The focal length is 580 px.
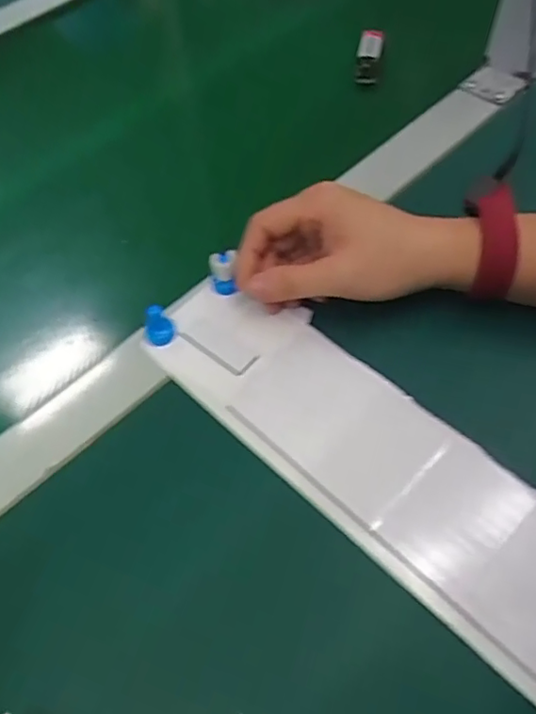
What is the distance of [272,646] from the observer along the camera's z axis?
0.266m

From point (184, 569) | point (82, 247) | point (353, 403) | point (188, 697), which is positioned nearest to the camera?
point (188, 697)

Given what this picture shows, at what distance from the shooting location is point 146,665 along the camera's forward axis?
256mm

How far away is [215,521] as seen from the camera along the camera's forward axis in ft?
0.948

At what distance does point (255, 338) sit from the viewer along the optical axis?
13.65 inches

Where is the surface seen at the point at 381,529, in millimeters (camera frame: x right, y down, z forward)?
(54, 84, 280)

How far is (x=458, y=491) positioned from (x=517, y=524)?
0.029m

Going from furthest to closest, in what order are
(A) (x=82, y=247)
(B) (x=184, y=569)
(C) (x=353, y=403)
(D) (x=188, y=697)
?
(A) (x=82, y=247) → (C) (x=353, y=403) → (B) (x=184, y=569) → (D) (x=188, y=697)

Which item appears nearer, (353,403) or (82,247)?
(353,403)

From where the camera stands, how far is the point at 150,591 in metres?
0.273

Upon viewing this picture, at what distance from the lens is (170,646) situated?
0.262m

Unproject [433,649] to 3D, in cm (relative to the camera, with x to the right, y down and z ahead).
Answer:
(7.3, 13.0, 25.8)

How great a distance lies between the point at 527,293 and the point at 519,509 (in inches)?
4.88

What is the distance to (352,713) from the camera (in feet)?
0.820

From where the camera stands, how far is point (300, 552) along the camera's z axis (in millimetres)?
284

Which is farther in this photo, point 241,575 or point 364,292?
point 364,292

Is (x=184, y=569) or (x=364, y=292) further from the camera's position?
(x=364, y=292)

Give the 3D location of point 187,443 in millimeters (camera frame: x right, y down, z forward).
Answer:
(-43, 47, 307)

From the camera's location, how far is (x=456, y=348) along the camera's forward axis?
0.339 meters

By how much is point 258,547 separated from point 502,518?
0.118m

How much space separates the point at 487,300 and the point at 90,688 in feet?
0.961

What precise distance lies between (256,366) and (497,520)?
0.146 metres

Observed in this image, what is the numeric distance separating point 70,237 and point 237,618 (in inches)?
22.27
